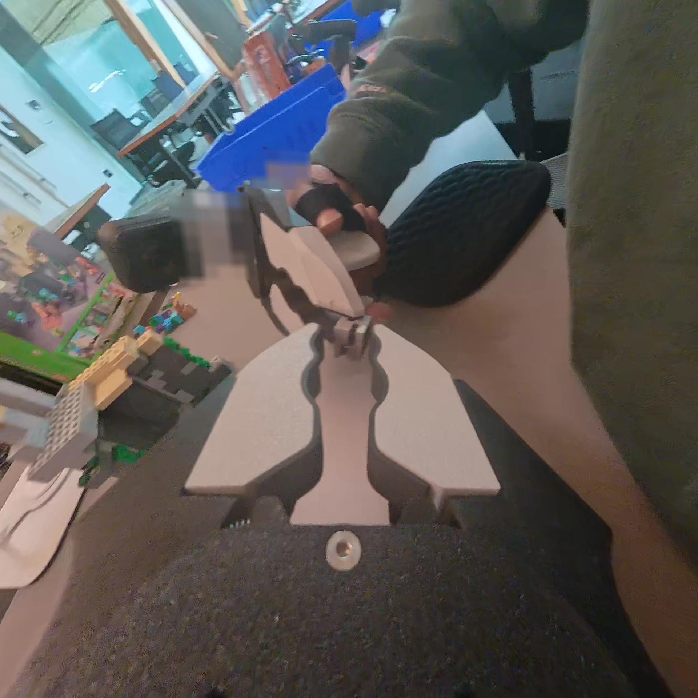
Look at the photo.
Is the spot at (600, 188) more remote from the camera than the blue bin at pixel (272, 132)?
No.

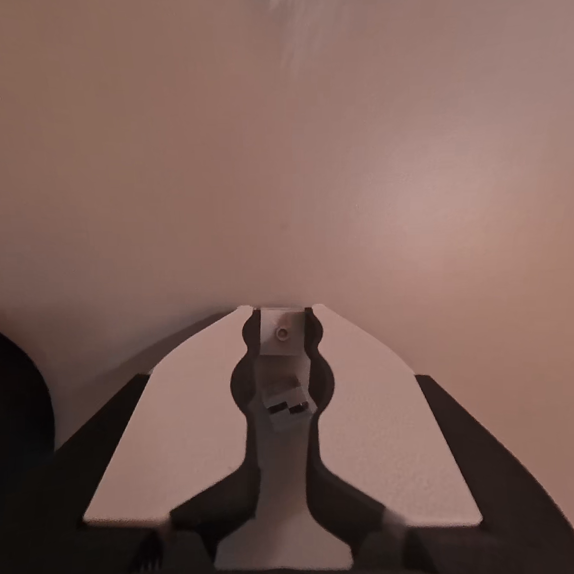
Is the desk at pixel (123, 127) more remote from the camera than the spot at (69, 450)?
Yes.

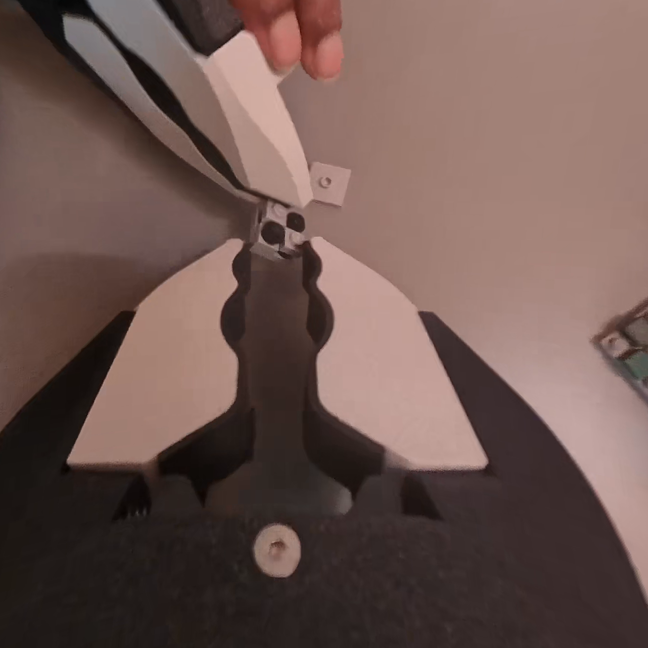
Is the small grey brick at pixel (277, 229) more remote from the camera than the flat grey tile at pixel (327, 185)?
No.

